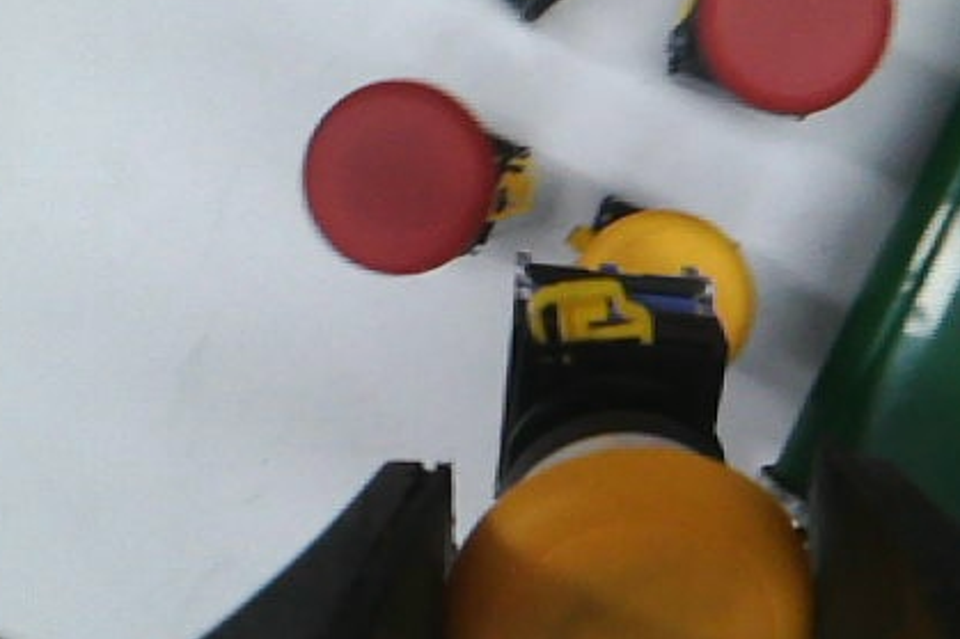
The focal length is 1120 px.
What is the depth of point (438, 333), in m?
0.303
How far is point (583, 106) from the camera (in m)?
0.295
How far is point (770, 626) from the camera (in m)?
0.115
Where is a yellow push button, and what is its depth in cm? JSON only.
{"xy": [649, 243], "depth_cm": 22.4}
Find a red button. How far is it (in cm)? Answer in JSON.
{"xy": [399, 163], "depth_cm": 22.2}
